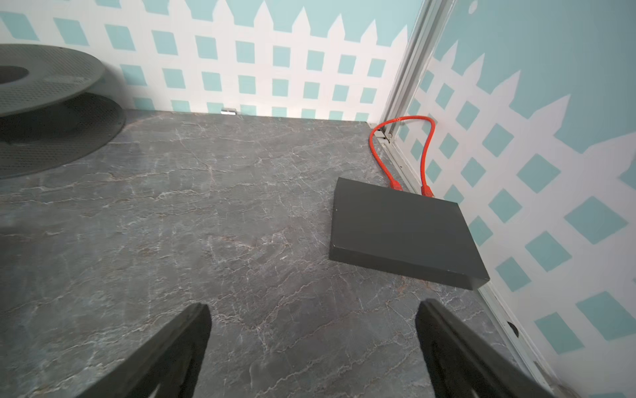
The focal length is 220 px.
<question>I'd like to know the distance between the point at 276,311 and the point at 441,126. [centimetres] Number only.</question>
<answer>36.6</answer>
<question>How far off is the point at 250,258 from whoever took this picture? [centimetres] Number only.</question>
<answer>22.2</answer>
<question>What distance is the point at 568,239 from the camera at? [centimetres] Number only.</question>
<answer>21.9</answer>
<question>Depth to the point at 441,126, please. [centimetres] Number only.</question>
<answer>37.4</answer>
<question>Of the two, the point at 220,298 and the point at 463,357, which is closest to the camera?</question>
<answer>point at 463,357</answer>
<question>Work out which of the point at 260,246 and the point at 276,311 is closer to the camera.</question>
<answer>point at 276,311</answer>
